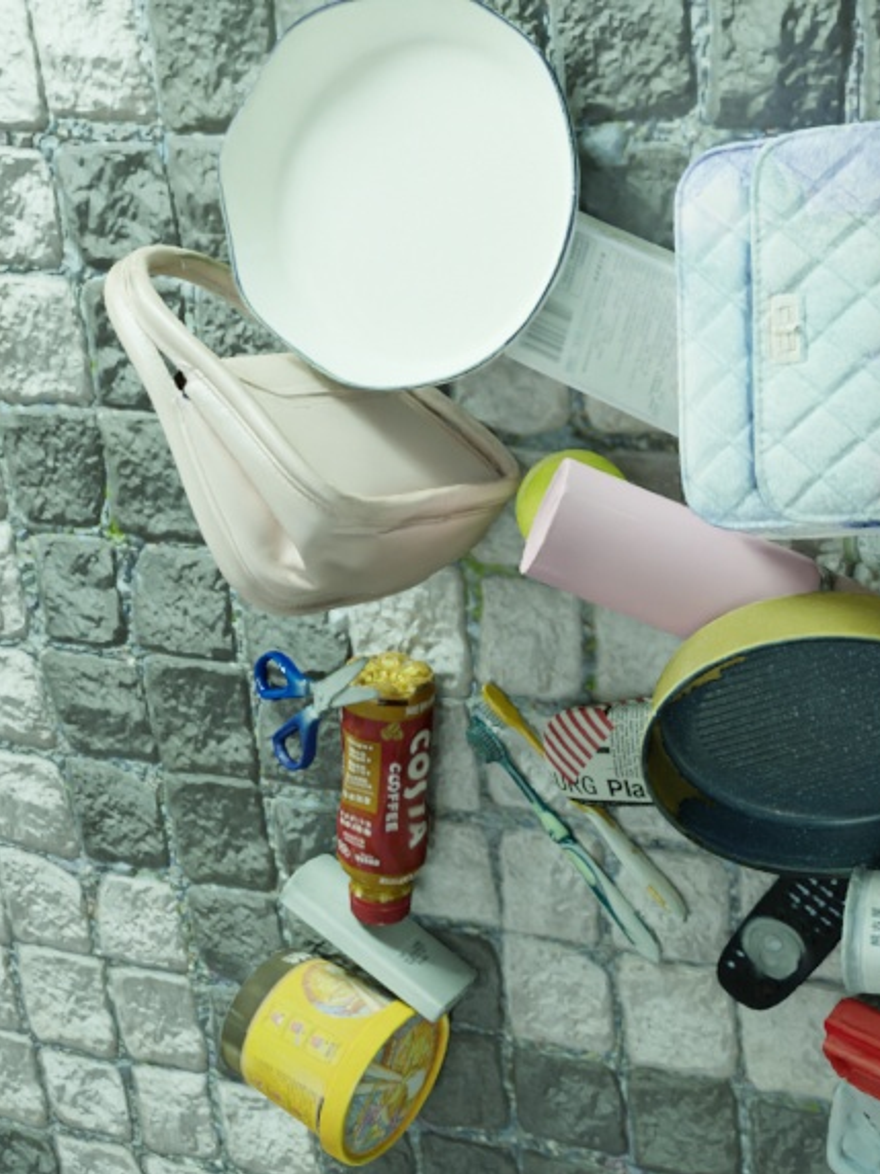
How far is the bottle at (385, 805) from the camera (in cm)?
118.0
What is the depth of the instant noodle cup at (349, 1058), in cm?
125.3
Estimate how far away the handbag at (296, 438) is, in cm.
102.4
